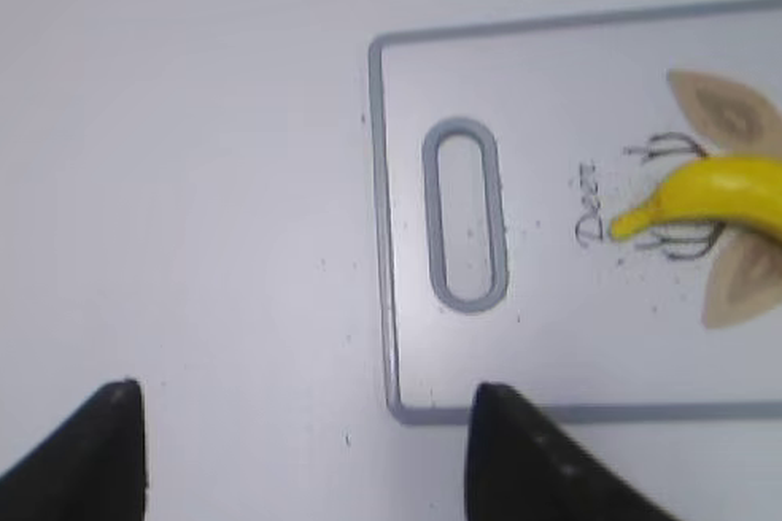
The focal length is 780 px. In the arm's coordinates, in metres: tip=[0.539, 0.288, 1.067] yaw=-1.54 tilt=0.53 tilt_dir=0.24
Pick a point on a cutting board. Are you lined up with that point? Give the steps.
Cutting board: at (518, 132)
Spot straight below the gripper: (365, 384)
Gap right in the image ≈ 0.085 m
Gap up in the image ≈ 0.137 m
Image right, in the arm's axes = (cos(yaw), sin(yaw)) = (cos(-1.54), sin(-1.54)) = (0.031, -1.000)
Image up, in the arm's axes = (-sin(yaw), cos(yaw)) = (1.000, 0.031)
Move = gap right × image right + gap up × image up = 0.085 × (0.031, -1.000) + 0.137 × (1.000, 0.031) = (0.140, -0.081) m
Goal = tip + move = (0.539, 0.288) + (0.140, -0.081) = (0.679, 0.207) m
Distance to move = √(0.140² + (-0.081)²) = 0.162 m
Lined up (within 0.02 m)? 0.162 ≥ 0.02, so no
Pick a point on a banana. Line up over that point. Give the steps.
Banana: at (749, 191)
Spot straight below the gripper: (365, 384)
Gap right in the image ≈ 0.183 m
Gap up in the image ≈ 0.094 m
Image right, in the arm's axes = (cos(yaw), sin(yaw)) = (cos(-1.54), sin(-1.54)) = (0.031, -1.000)
Image up, in the arm's axes = (-sin(yaw), cos(yaw)) = (1.000, 0.031)
Move = gap right × image right + gap up × image up = 0.183 × (0.031, -1.000) + 0.094 × (1.000, 0.031) = (0.100, -0.180) m
Goal = tip + move = (0.539, 0.288) + (0.100, -0.180) = (0.639, 0.108) m
Distance to move = √(0.100² + (-0.180)²) = 0.206 m
Lined up to begin with (within 0.02 m)? 0.206 ≥ 0.02, so no
